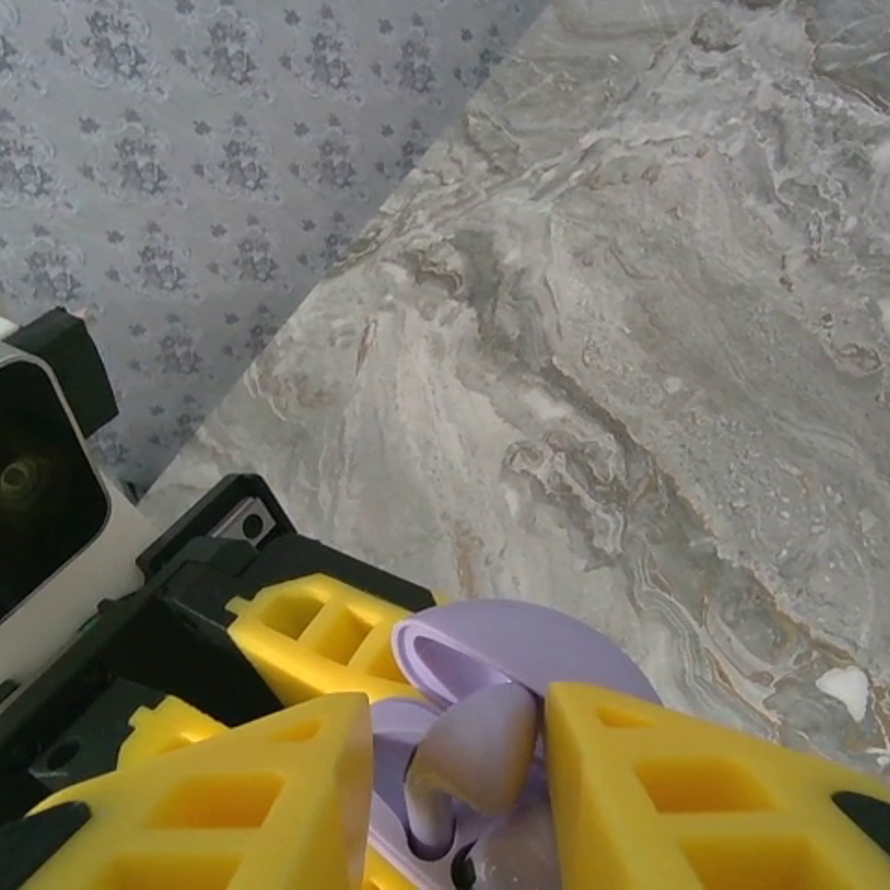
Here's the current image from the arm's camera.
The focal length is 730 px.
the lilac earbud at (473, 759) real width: 0.013 m
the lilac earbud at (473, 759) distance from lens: 0.085 m
